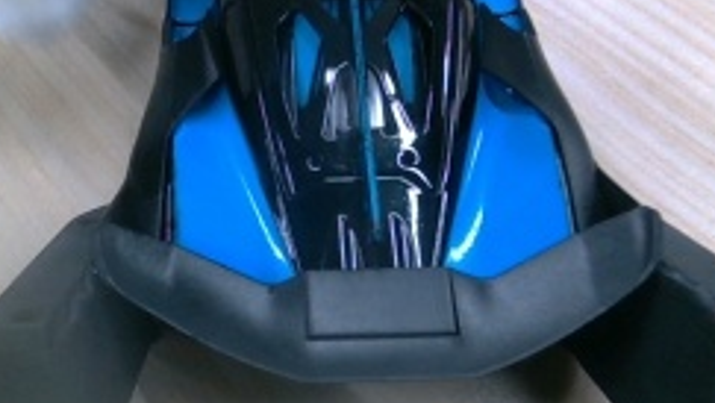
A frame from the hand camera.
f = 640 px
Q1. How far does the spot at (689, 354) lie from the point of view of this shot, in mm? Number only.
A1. 69

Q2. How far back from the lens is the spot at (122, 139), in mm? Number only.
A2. 122

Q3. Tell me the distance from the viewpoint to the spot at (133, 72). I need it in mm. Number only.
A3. 131

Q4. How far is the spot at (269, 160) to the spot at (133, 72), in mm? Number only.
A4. 69

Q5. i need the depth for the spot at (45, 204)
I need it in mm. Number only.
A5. 114

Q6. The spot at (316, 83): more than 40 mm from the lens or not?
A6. Yes.

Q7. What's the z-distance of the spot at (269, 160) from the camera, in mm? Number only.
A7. 77

